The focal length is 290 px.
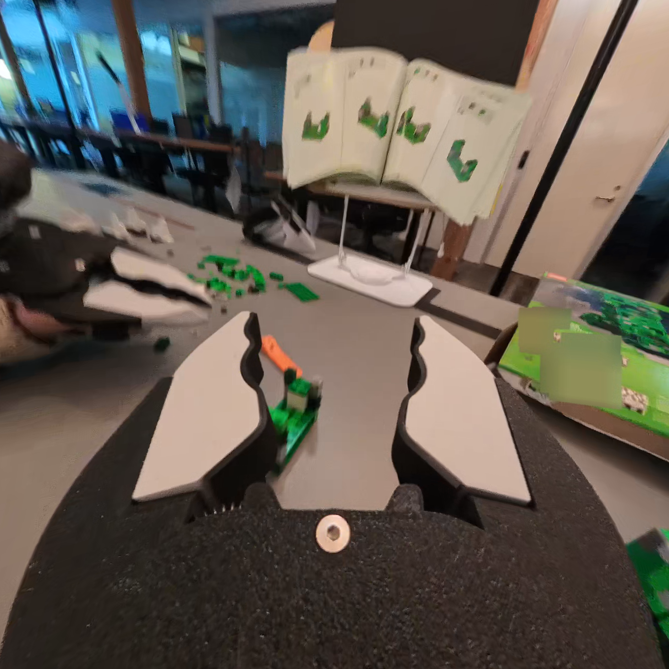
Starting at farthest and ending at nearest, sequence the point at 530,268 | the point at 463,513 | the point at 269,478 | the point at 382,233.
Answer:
the point at 530,268
the point at 382,233
the point at 269,478
the point at 463,513

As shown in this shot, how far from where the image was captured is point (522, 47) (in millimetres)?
415

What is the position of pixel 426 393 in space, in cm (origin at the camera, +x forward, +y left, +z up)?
(8.3, -2.7, -1.7)

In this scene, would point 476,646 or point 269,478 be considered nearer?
point 476,646

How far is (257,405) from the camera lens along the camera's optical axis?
3.09 inches

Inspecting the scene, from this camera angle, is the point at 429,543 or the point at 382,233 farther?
the point at 382,233

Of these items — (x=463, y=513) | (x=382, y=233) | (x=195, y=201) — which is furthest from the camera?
(x=195, y=201)

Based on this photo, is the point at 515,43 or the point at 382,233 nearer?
the point at 515,43

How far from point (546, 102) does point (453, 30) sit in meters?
3.384

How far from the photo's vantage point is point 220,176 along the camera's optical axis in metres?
3.301

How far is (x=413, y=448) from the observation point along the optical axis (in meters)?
0.068

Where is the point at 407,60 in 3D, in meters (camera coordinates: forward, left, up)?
(0.432, -0.110, 0.411)

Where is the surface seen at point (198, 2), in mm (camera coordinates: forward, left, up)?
(4343, 2045, 4990)

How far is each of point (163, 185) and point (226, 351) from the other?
468.0 cm

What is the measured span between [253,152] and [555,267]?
181.85 inches

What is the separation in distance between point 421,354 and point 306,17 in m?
5.608

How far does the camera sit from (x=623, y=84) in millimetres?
2411

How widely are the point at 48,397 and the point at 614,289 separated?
13.891 feet

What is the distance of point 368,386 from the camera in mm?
309

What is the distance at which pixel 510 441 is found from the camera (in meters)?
0.070

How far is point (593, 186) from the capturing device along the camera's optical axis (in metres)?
2.734

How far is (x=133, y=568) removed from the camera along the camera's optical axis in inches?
1.79

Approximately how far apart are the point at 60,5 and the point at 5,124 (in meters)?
2.414
